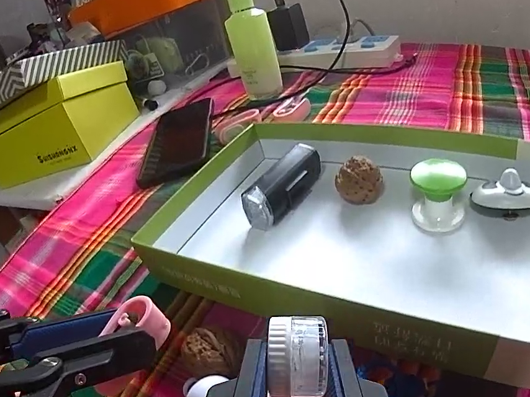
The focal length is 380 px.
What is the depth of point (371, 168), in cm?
22.8
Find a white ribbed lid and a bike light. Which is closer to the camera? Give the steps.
White ribbed lid: pixel (296, 358), depth ≈ 11.2 cm
Bike light: pixel (283, 193), depth ≈ 24.3 cm
Comparison: 11.2 < 24.3
Closer: white ribbed lid
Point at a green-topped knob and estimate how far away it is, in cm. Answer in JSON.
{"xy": [437, 196], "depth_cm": 20.3}
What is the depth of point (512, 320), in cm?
15.9
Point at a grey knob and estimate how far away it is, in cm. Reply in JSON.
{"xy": [506, 198], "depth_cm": 18.7}
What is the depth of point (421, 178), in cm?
20.1
